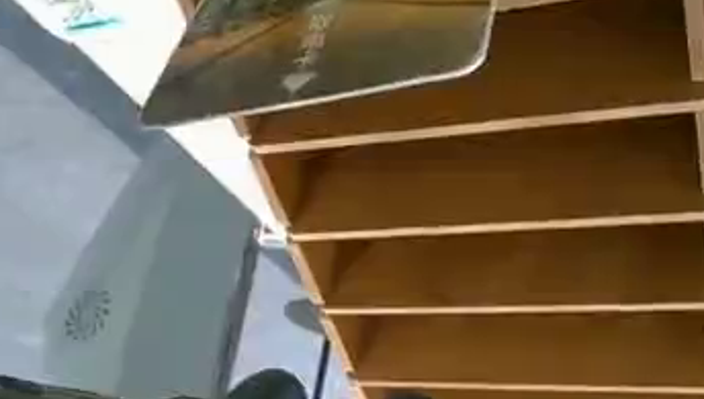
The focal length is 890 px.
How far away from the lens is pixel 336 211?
0.22 meters

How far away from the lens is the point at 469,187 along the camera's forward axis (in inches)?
8.05

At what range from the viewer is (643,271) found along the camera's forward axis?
0.20 metres

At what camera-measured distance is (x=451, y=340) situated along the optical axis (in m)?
0.24

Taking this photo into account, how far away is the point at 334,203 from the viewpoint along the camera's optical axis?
0.22 meters

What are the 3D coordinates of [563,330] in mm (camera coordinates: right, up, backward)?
(54, -34, -225)

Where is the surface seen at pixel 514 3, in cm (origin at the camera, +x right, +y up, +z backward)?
(3.0, 3.6, -16.4)

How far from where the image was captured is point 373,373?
9.56 inches

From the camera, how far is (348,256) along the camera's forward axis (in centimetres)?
23.6

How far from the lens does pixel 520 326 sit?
230mm

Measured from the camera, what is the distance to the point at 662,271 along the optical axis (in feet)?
0.65
